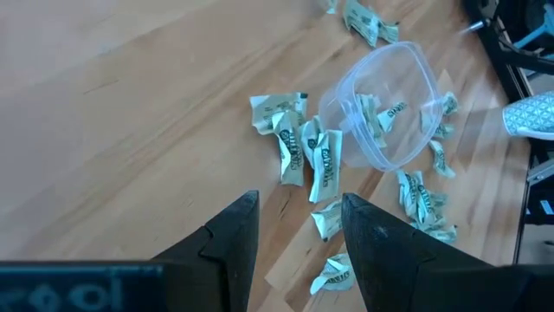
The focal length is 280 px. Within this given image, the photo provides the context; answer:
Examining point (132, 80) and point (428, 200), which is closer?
point (132, 80)

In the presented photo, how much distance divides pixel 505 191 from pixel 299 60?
480 mm

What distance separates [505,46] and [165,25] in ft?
2.080

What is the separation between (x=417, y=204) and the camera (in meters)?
0.306

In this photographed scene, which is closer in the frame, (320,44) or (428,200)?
(320,44)

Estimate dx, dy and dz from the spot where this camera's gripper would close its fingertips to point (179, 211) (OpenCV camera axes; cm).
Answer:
(-7.2, 1.4, 6.5)

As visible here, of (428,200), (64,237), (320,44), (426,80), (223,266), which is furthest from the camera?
(426,80)

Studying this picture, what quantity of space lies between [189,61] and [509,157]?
0.617 metres

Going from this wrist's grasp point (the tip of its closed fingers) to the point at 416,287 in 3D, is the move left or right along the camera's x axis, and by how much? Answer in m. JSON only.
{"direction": "right", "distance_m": 0.020}

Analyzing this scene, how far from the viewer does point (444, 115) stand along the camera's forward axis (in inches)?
15.82

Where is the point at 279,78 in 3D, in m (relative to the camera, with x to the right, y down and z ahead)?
(0.000, -0.068, 0.239)

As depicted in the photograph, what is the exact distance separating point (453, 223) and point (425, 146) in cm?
10.8

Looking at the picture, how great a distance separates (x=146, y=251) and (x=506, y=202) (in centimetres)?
58.4

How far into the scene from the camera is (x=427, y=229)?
12.07 inches

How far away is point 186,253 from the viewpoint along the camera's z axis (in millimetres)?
61

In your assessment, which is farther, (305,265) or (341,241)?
(341,241)

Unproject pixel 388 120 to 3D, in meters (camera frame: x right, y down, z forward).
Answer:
(0.117, -0.042, 0.299)

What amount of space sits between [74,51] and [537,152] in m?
0.834

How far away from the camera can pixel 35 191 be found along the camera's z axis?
137 millimetres

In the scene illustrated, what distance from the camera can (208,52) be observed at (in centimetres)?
20.5

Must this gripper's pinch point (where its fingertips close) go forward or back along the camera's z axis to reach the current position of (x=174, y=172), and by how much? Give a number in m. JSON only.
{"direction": "forward", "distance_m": 0.067}

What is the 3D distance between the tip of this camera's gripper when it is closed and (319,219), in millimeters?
126

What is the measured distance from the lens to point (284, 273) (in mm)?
209

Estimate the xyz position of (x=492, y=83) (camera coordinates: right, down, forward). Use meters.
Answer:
(0.429, -0.151, 0.556)

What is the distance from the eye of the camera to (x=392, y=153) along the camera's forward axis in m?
0.314

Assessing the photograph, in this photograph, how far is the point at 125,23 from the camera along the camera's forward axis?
175 millimetres

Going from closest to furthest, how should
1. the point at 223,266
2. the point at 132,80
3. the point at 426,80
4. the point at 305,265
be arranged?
the point at 223,266
the point at 132,80
the point at 305,265
the point at 426,80
